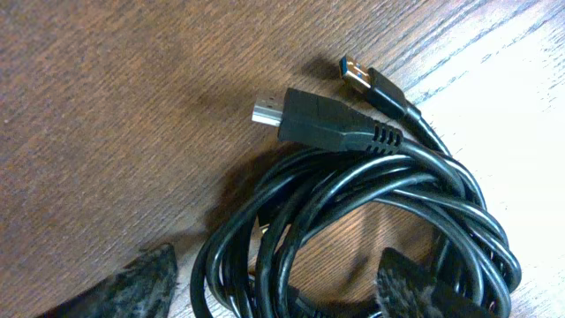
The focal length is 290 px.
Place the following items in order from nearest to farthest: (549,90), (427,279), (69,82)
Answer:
(427,279)
(69,82)
(549,90)

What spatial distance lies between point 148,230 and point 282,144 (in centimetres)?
7.1

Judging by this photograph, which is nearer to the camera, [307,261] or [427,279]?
[427,279]

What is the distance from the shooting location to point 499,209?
0.144 metres

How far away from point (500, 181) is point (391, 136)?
0.081 meters

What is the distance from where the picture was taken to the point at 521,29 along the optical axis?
12.4 cm

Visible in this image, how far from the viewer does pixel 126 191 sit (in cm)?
12.3

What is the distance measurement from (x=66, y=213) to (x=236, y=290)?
0.265ft

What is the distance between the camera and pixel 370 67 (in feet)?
0.398

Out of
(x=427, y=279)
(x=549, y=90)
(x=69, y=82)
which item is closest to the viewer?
(x=427, y=279)

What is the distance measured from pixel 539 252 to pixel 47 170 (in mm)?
243

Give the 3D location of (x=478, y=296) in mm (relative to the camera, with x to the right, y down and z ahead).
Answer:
(83, 58, 121)

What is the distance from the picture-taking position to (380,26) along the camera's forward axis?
0.118 meters

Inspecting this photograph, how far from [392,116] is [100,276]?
14.9 centimetres

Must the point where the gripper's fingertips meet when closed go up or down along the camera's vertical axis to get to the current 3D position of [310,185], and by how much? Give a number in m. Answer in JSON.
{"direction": "up", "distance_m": 0.024}

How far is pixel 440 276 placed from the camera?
134 millimetres

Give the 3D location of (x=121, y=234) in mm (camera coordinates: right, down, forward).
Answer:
(-73, 33, 127)

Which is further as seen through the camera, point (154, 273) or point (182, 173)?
point (182, 173)

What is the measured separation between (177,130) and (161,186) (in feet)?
0.086

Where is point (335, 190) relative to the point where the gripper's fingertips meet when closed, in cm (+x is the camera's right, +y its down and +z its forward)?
(2.0, -2.3, 0.8)

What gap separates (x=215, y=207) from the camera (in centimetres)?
12.9

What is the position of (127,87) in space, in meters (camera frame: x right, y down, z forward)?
(-0.062, -0.029, 0.114)

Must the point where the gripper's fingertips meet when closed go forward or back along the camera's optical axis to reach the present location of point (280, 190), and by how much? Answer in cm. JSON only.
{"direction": "forward", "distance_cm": 2.0}

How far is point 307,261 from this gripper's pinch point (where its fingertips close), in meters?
0.050

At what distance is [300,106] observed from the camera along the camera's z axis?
0.097m

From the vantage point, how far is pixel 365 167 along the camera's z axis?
0.104 metres
